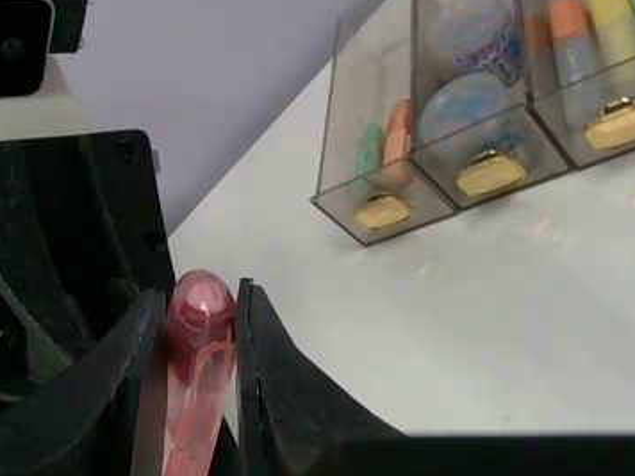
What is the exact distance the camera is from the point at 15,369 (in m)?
0.205

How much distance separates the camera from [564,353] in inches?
15.33

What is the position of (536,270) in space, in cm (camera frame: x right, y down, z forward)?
(12.5, 1.8, 42.8)

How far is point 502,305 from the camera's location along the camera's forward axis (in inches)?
16.94

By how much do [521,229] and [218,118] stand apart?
37.7cm

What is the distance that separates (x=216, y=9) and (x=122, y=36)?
9.6 cm

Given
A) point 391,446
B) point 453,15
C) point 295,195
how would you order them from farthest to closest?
point 295,195
point 453,15
point 391,446

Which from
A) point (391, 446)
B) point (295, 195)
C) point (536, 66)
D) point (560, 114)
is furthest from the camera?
point (295, 195)

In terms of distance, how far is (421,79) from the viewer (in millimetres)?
502

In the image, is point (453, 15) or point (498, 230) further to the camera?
point (453, 15)

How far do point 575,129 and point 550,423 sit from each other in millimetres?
166

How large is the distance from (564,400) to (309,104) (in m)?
0.409

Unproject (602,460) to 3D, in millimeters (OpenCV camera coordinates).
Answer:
(13, 11, 36)

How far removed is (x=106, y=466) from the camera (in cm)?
6.6

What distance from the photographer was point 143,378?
0.313 feet

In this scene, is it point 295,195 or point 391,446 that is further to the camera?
point 295,195

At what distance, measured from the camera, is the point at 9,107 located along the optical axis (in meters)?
0.227

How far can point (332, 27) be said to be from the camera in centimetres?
73.0

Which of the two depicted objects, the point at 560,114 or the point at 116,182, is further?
the point at 560,114

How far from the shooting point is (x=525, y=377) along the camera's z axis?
0.397 meters

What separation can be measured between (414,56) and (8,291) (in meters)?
0.393

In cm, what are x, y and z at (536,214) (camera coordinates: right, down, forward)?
(13.2, -1.5, 45.1)

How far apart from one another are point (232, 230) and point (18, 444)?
0.596 meters
